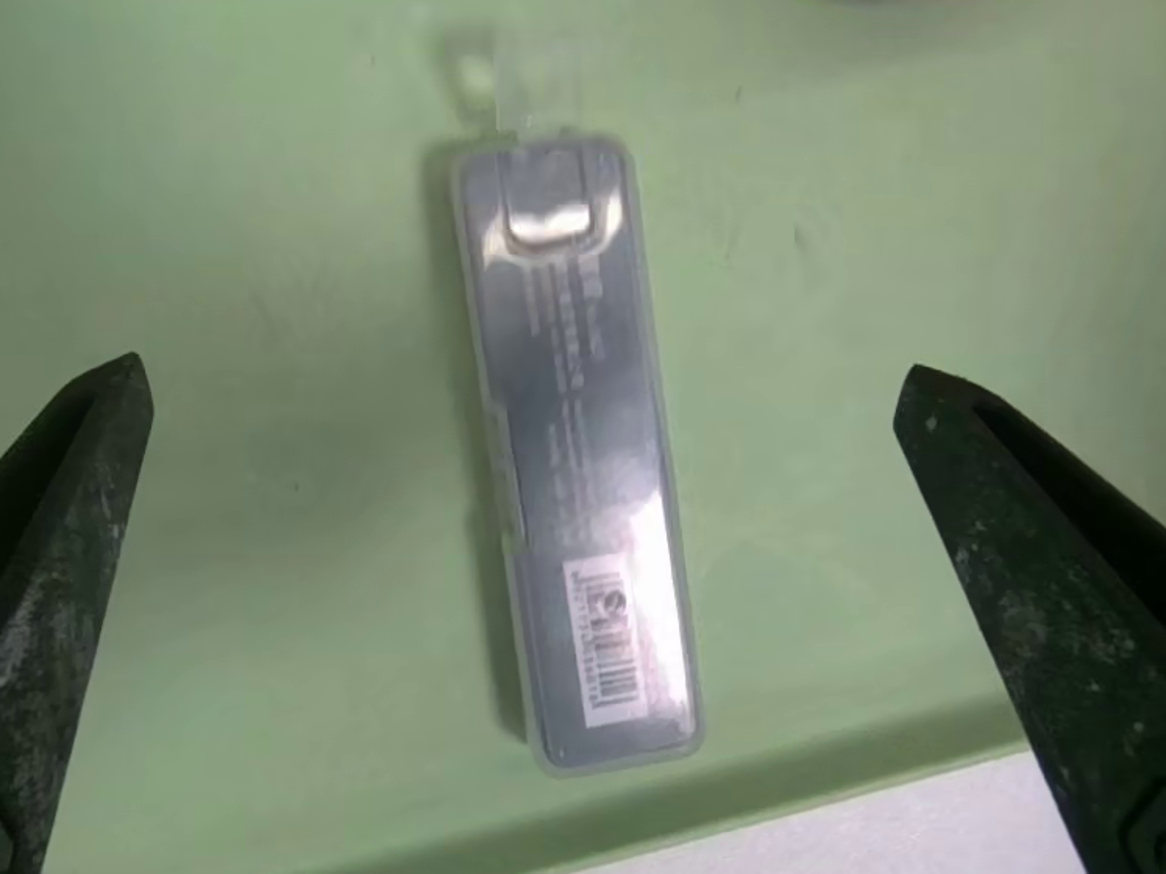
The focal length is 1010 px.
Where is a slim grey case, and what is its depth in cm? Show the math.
Position in the image: (545, 192)
Endpoints: (537, 141), (624, 764)
Apparent span = sqrt((624 - 537)^2 + (764 - 141)^2) = 629 px
Physical span ≈ 12.3 cm
Distance = focal length * physical span / apparent span = 1010 * 12.3 / 629 = 19.8 cm
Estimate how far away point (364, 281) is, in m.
0.207
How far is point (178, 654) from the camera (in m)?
0.209
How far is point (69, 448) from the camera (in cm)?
10.1
